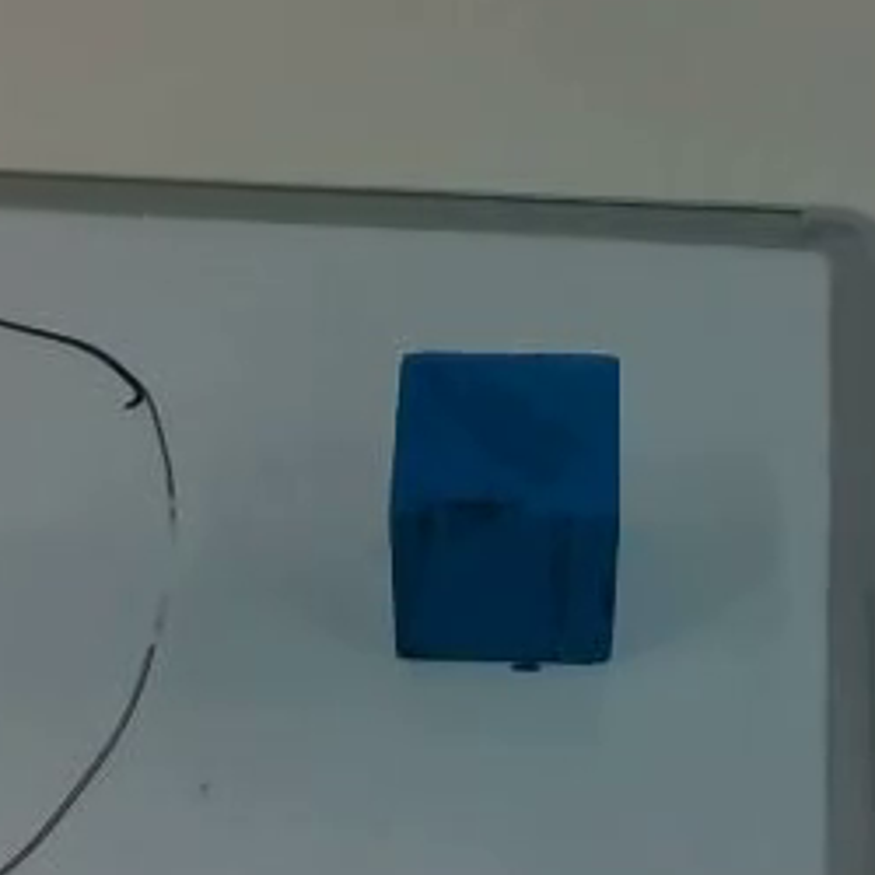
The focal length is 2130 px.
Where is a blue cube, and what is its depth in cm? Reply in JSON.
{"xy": [509, 439], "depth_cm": 45.7}
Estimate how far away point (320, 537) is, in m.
0.510
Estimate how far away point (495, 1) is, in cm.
66.3
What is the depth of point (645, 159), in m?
0.611
